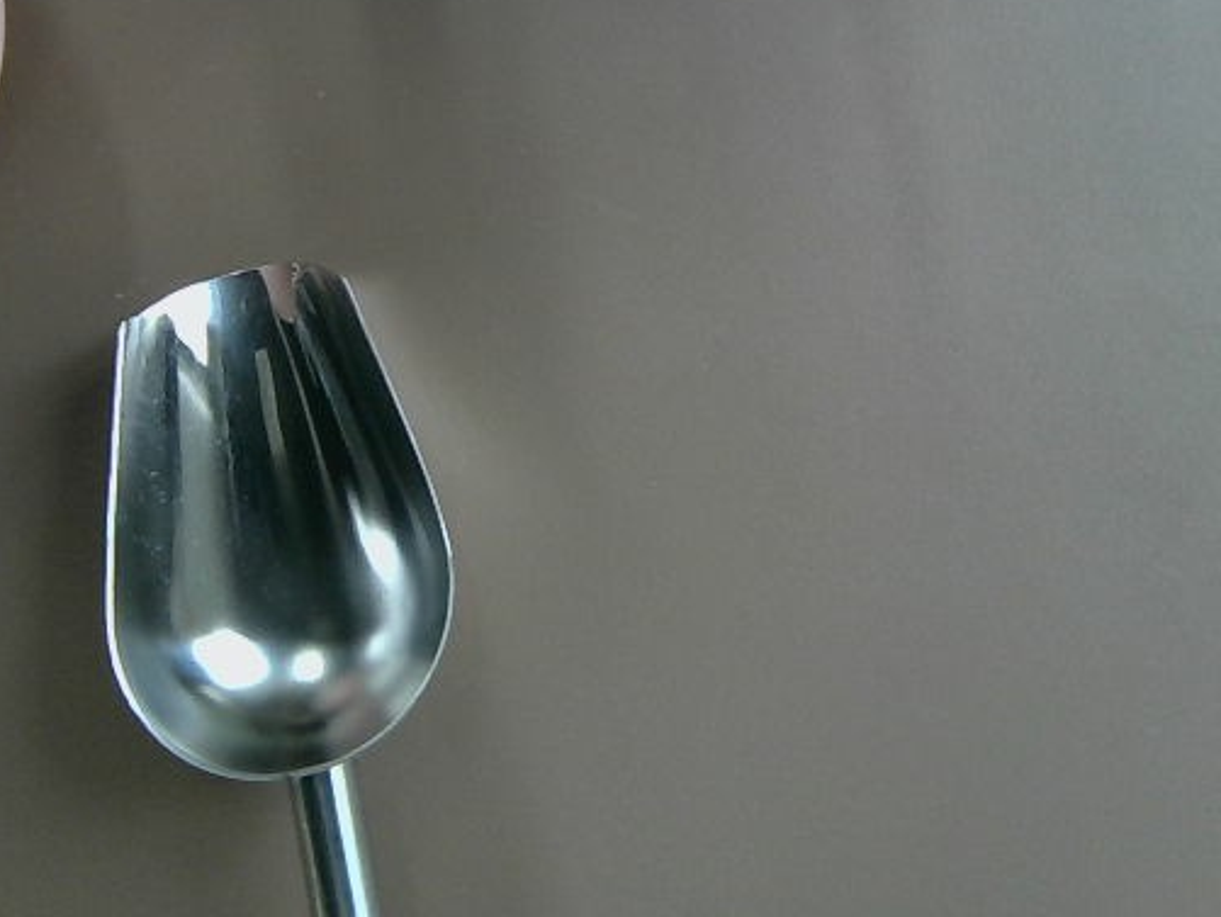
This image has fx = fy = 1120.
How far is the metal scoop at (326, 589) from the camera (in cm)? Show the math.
Physical size ≈ 9.7 cm
Edge pixels: (108, 589), (451, 589)
Size in the image = 451 - 108 = 343 px
Depth = focal length × physical size / size in the image = 1120 × 9.7 / 343 = 31.7 cm
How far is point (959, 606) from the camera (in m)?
0.35
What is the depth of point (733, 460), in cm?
35.2
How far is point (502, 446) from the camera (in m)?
0.35
